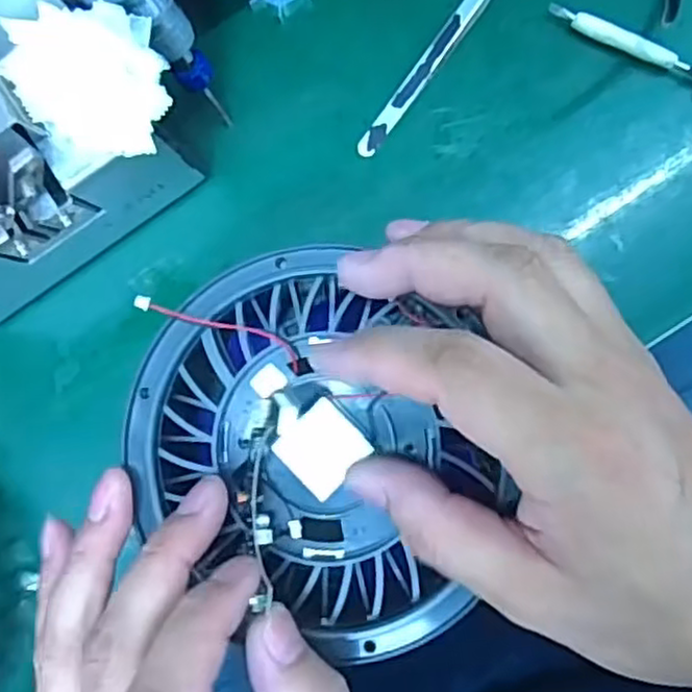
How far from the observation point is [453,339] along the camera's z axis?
0.667 feet

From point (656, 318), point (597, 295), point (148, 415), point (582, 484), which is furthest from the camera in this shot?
point (656, 318)

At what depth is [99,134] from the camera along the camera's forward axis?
254mm

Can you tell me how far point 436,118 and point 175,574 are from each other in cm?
21.9

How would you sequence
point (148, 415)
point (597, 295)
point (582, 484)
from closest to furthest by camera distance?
point (582, 484) < point (597, 295) < point (148, 415)

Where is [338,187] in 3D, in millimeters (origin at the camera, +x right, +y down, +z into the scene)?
(-3, -74, 335)

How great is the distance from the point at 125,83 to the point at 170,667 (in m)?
0.185

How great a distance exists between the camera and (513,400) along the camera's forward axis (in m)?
0.198

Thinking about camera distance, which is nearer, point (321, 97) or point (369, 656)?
point (369, 656)

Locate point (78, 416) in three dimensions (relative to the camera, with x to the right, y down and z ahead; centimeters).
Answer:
(-12.2, 3.1, 34.1)

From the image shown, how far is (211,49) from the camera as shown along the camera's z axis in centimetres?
33.8

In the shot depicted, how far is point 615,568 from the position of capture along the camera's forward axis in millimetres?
199

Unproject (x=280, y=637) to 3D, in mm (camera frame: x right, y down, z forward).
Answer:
(-20, 90, 237)

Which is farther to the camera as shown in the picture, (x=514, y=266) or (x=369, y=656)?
(x=369, y=656)

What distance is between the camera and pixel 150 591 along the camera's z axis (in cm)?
23.2

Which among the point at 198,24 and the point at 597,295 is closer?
the point at 597,295

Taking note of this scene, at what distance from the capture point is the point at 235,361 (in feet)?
0.874

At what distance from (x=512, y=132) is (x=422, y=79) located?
0.047m

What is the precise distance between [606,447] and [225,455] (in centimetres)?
13.3

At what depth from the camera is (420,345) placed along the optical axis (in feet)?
0.679

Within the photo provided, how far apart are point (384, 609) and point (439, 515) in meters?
0.050

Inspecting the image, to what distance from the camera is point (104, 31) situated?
24.2 cm

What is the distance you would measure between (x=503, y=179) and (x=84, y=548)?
0.728 ft
